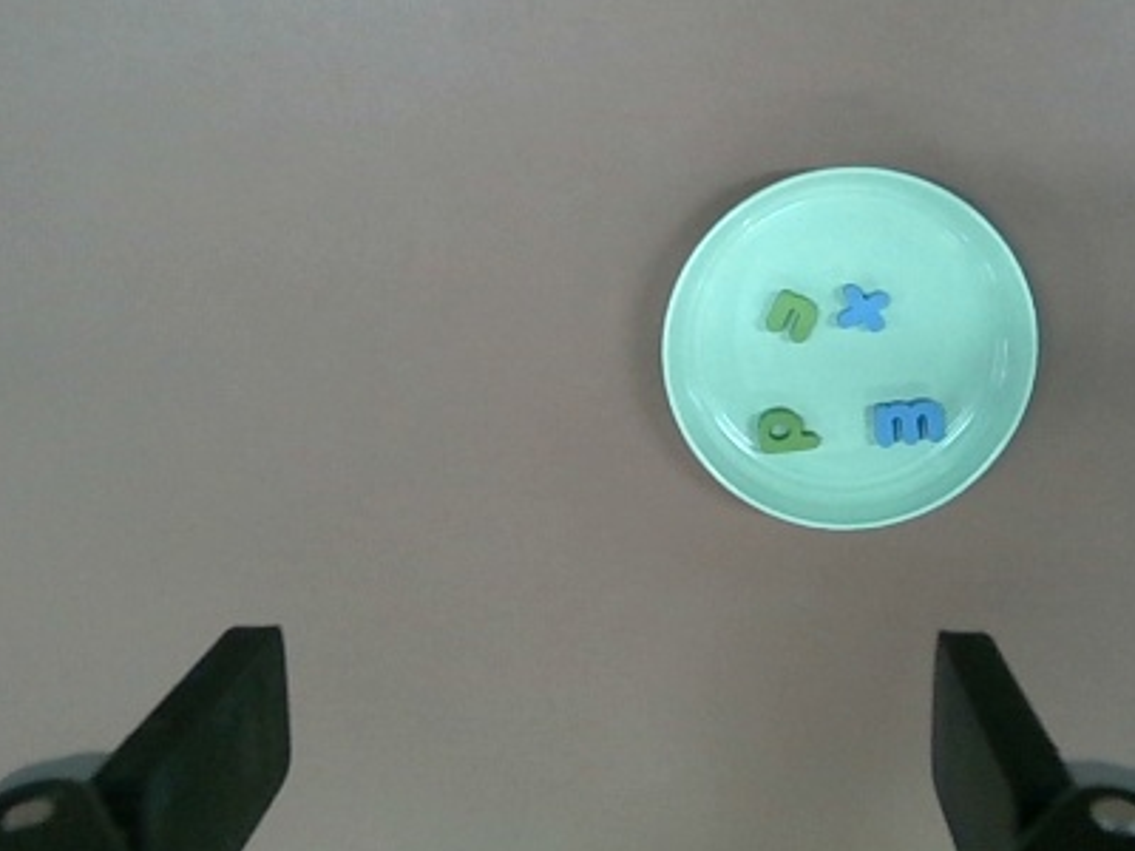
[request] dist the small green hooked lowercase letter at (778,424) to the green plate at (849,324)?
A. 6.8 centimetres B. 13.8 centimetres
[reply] A
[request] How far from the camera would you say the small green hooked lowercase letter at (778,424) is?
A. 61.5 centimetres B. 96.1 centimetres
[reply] A
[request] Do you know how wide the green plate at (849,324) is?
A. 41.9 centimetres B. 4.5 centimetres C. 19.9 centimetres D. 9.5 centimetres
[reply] C
